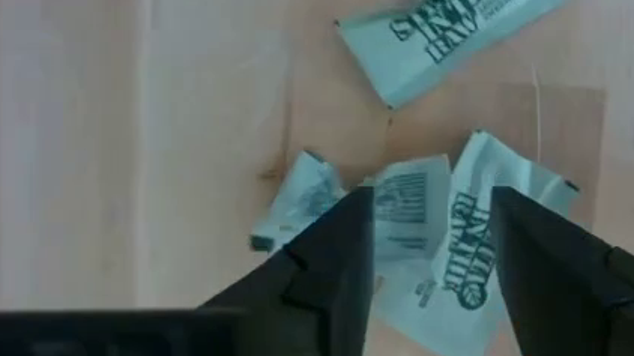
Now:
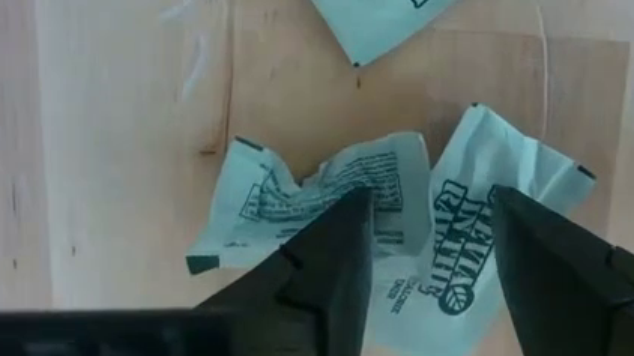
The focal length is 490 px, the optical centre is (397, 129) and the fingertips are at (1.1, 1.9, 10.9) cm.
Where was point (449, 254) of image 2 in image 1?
[465, 255]
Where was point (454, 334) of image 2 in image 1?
[472, 327]
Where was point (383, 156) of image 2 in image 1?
[410, 179]
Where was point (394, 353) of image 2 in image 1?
[419, 344]
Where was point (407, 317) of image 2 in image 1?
[431, 311]
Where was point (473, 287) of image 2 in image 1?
[486, 285]
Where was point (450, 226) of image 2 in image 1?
[463, 231]
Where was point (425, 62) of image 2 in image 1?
[443, 105]
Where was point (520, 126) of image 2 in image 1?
[517, 150]
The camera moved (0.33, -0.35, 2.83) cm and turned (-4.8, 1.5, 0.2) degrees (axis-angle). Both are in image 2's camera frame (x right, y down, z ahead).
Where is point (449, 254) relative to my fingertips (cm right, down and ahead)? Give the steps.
Match in image 1: (465, 255)
Lens distortion: small
With the camera's turn undone = (465, 255) rotated by (4.8, -1.5, -0.2) degrees = (451, 212)
Disparity in y = 212 - 254 = -42 px
Pixels from centre = 212 - 129 = 83 px
Depth = (focal length × move down - pixels from centre × move ahead) / disparity = (490 × (-0.35) - 83 × 2.83) / (-42) = (-171.5 - 234.89) / (-42) = -406.39 / (-42) = 9.7 cm
Right of the camera = (x - centre x) × depth / focal length = (449 - 397) × 9.7 / 490 = 1.0 cm
Down from the camera = (y - centre y) × depth / focal length = (254 - 129) × 9.7 / 490 = 2.5 cm
From the fingertips = (right, down, depth) - fingertips = (1.0, 2.5, 9.7) - (1.1, 1.9, 10.9) = (-0.1, 0.6, -1.2) cm
If I closed now, would that point be between the fingertips? yes
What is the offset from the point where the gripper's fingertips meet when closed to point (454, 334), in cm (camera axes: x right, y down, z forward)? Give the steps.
Match in image 1: (472, 327)
Lens distortion: small
With the camera's turn undone = (472, 327) rotated by (4.8, -1.5, -0.2) degrees = (458, 280)
Disparity in y = 280 - 334 = -54 px
Pixels from centre = 280 - 129 = 151 px
Depth = (focal length × move down - pixels from centre × move ahead) / disparity = (490 × (-0.35) - 151 × 2.83) / (-54) = (-171.5 - 427.33) / (-54) = -598.83 / (-54) = 11.1 cm
Right of the camera = (x - centre x) × depth / focal length = (454 - 397) × 11.1 / 490 = 1.3 cm
Down from the camera = (y - centre y) × depth / focal length = (334 - 129) × 11.1 / 490 = 4.6 cm
From the fingertips = (right, down, depth) - fingertips = (1.3, 4.6, 11.1) - (1.1, 1.9, 10.9) = (0.2, 2.7, 0.2) cm
If I closed now, would that point be between the fingertips? no
